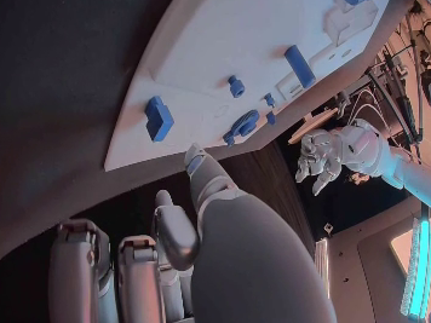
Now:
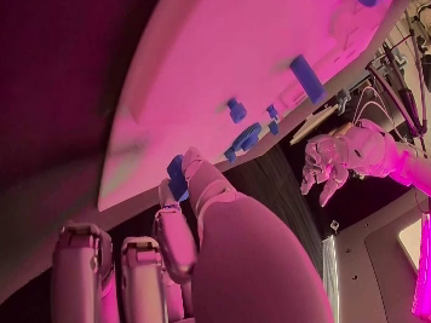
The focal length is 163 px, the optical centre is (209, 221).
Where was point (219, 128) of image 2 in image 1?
[220, 106]
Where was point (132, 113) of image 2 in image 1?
[151, 72]
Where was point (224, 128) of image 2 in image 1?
[224, 107]
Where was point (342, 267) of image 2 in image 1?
[333, 270]
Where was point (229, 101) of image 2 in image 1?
[230, 77]
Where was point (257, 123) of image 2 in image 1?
[255, 111]
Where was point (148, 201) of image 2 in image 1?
[149, 174]
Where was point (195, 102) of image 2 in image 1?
[202, 72]
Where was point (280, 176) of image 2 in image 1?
[277, 174]
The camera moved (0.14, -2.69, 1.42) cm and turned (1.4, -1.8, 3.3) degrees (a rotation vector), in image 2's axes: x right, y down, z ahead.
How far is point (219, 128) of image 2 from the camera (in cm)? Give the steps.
Match in image 1: (220, 106)
Lens distortion: too large to triangulate
Depth ≈ 18.5 cm
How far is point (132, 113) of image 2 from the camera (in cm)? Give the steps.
Match in image 1: (151, 72)
Lens distortion: too large to triangulate
Depth ≈ 7.2 cm
